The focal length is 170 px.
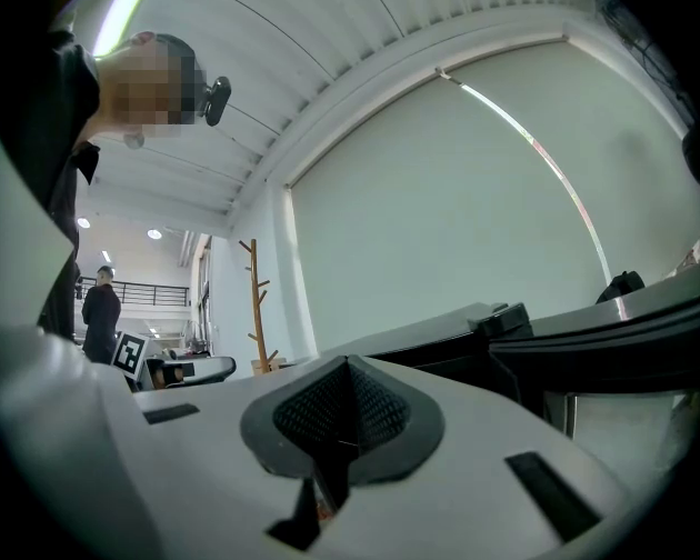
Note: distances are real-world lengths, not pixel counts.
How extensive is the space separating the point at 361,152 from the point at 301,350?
1463 millimetres

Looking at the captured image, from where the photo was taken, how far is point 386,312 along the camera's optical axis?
90.5 centimetres

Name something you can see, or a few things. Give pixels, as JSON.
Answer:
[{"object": "fridge", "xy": [438, 336]}]

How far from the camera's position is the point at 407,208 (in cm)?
86.1

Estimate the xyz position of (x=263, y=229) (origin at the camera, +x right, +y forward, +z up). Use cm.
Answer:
(-77.0, 136.9, 45.1)

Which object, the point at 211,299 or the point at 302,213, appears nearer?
the point at 302,213

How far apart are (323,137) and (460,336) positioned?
1670mm

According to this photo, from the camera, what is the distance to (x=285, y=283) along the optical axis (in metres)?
1.153

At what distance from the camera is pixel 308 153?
1.281 m

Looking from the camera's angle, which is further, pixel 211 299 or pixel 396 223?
pixel 211 299

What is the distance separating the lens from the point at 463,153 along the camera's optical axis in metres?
0.674

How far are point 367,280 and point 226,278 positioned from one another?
79.30 inches

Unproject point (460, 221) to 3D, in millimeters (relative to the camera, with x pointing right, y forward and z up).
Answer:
(539, 706, 282)

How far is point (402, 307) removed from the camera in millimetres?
856

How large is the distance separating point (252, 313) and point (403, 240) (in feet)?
4.515

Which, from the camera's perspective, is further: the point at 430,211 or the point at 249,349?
the point at 249,349

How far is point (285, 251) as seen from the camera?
1256mm

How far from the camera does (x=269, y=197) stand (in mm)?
1378
